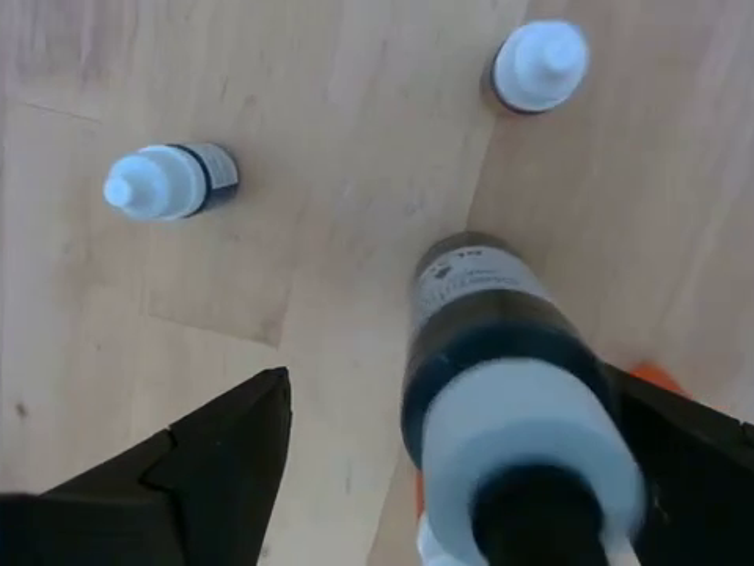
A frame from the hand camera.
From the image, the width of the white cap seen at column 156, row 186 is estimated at 2.2 centimeters.
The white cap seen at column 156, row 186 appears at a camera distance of 11.0 centimeters.
